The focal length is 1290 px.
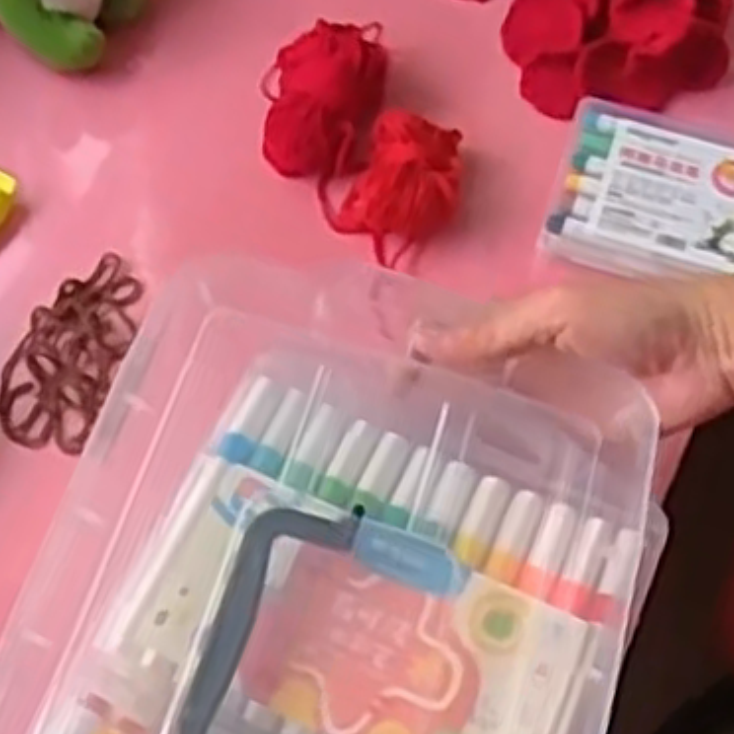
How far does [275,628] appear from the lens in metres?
0.497

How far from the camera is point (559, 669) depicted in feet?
1.606

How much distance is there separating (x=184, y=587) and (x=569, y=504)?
155 mm

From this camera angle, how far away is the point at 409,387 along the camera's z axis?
1.726 ft

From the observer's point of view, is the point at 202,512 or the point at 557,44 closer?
the point at 202,512

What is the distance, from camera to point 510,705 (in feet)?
1.596

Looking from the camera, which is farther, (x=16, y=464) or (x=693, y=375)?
(x=16, y=464)

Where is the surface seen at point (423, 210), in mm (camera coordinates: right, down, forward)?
(29, -81, 657)

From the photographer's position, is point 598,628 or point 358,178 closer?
point 598,628

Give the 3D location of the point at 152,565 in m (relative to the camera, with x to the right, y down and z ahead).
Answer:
(-0.082, 0.075, 0.502)

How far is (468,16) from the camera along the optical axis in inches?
30.37

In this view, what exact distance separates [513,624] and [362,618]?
0.058 m

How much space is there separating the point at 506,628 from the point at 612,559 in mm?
51

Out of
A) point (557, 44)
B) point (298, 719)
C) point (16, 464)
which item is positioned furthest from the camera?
point (557, 44)

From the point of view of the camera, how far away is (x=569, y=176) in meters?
0.669

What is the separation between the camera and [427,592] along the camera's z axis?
0.502 m

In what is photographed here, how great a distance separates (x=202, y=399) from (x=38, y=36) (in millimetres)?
300

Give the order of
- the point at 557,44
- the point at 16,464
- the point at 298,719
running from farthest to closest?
1. the point at 557,44
2. the point at 16,464
3. the point at 298,719

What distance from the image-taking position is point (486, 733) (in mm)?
483

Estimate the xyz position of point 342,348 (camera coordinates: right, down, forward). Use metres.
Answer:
(-0.010, -0.008, 0.529)

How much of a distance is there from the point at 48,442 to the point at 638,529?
0.927 ft

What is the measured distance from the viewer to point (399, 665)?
49.3 cm

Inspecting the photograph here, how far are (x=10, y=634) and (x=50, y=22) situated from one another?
37.3cm
